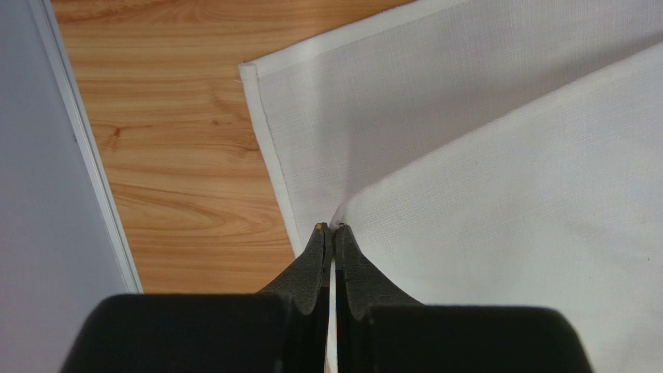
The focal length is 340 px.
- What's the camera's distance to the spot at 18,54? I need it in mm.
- roughly 231mm
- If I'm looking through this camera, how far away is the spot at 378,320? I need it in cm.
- roughly 3.3cm
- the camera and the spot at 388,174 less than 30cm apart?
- yes
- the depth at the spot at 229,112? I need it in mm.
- roughly 202mm
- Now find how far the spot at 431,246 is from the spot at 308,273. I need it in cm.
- roughly 15.0cm
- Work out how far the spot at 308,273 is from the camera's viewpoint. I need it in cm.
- roughly 8.9cm
